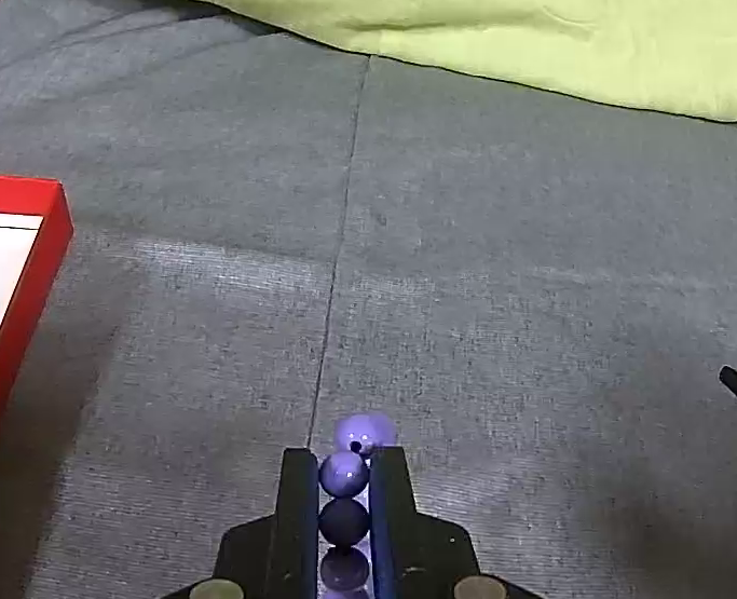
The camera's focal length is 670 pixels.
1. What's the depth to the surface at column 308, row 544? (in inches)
3.7
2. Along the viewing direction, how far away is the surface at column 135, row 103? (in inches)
14.4
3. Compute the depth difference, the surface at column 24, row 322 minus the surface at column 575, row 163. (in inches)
-5.8
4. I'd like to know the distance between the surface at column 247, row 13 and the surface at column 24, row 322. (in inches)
11.3
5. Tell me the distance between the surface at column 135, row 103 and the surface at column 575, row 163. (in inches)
10.5
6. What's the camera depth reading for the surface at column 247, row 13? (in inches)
16.8
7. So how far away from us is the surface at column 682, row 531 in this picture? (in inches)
8.9
